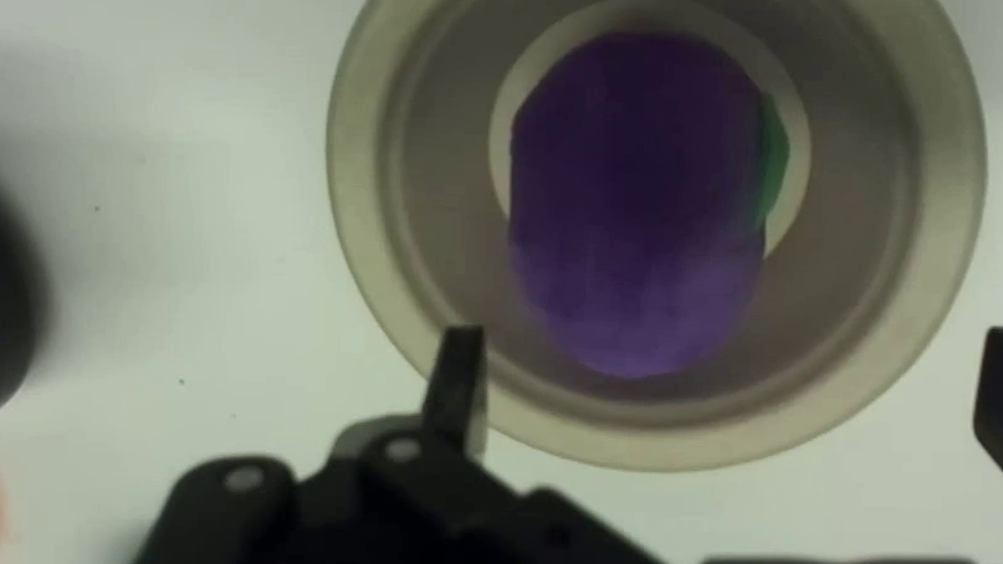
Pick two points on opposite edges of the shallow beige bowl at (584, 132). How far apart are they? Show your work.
Actual size ≈ 16.6 cm
Opposite edges: (352, 35), (956, 289)
Size in the image = √((956 − 352)² + (289 − 35)²) = 655 px
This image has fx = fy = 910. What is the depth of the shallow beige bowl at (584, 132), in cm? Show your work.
Depth = focal length × actual size ÷ size in the image = 910 × 16.6 ÷ 655 = 23.1 cm
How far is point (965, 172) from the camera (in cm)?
22.1
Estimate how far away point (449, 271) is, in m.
0.26
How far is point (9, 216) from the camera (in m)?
0.30
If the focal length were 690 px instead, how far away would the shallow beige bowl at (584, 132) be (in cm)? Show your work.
Depth = focal length × actual size ÷ size in the image = 690 × 16.6 ÷ 655 = 17.5 cm
